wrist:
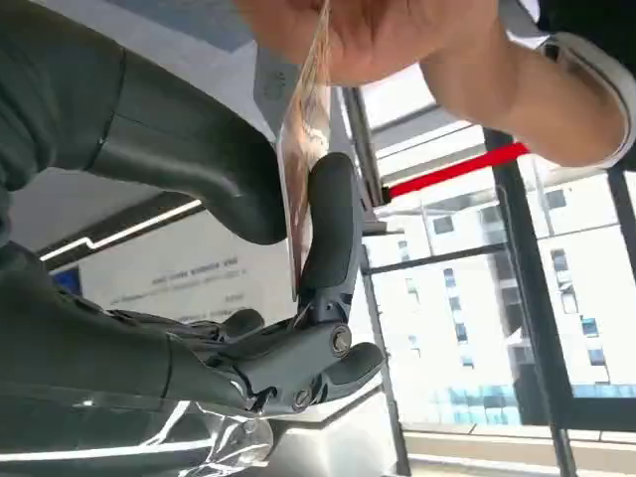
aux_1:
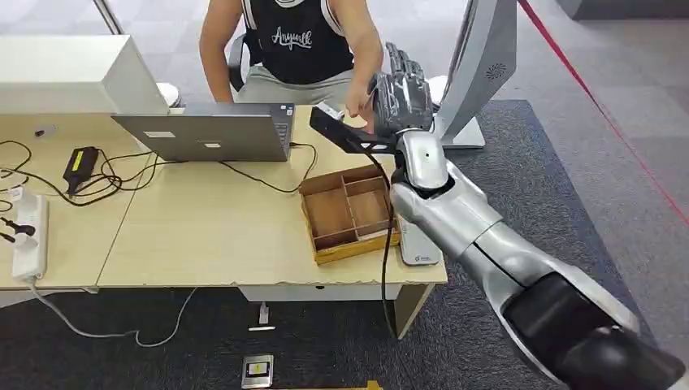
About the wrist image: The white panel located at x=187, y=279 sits 3.80 meters from the camera.
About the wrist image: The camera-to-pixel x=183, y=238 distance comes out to 3.86 meters.
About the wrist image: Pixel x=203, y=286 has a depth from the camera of 3.70 meters.
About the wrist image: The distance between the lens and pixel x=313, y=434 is 2.90 meters.
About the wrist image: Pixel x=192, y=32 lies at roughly 1.81 meters from the camera.
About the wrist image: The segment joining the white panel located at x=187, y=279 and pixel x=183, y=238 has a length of 0.37 meters.
